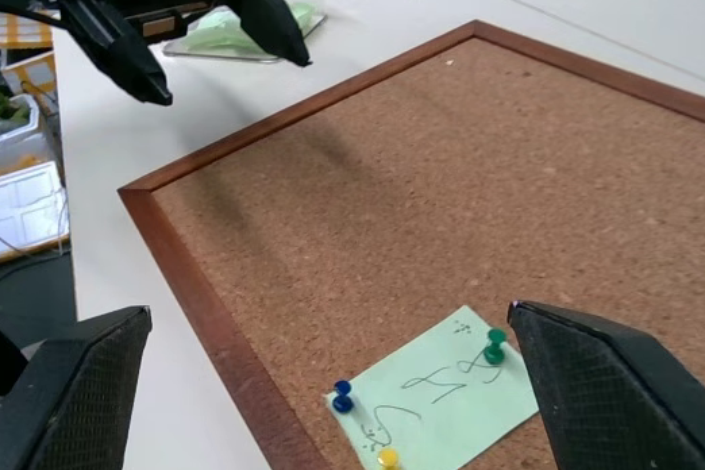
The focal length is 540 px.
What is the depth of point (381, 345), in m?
0.22
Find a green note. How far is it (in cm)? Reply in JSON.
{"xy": [434, 401], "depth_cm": 19.7}
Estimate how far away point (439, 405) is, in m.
0.20
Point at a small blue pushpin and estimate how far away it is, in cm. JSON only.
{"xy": [343, 404], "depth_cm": 20.1}
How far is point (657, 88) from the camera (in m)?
0.30
